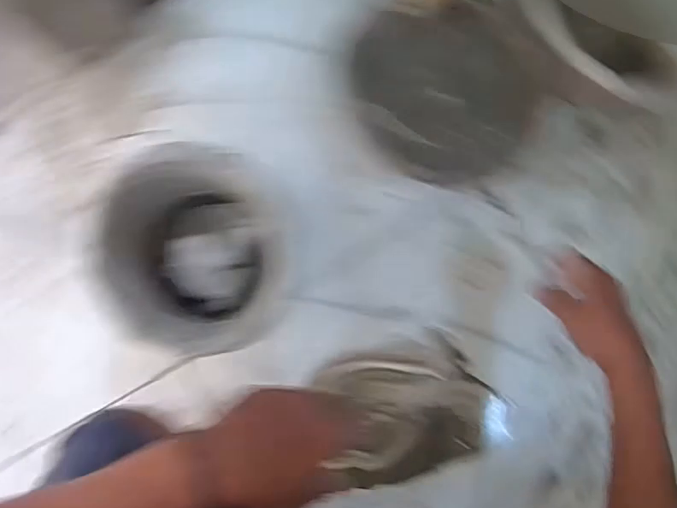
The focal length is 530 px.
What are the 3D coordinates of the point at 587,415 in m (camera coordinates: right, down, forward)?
(0.380, 0.217, 0.687)

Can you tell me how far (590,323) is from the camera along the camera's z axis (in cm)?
44.6

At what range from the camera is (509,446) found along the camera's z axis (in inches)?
26.86

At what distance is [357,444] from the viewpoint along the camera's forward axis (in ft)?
2.199

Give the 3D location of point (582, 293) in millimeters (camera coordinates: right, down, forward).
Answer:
(239, 32, 469)

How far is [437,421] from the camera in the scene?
0.682 meters

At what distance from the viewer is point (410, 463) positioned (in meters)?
0.671

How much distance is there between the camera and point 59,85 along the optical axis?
73.3 cm

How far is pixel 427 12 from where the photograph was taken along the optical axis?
1.983ft

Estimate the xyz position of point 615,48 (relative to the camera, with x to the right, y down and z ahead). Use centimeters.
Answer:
(35.5, -24.5, 54.5)

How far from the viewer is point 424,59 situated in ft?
2.079

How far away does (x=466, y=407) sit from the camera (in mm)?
688
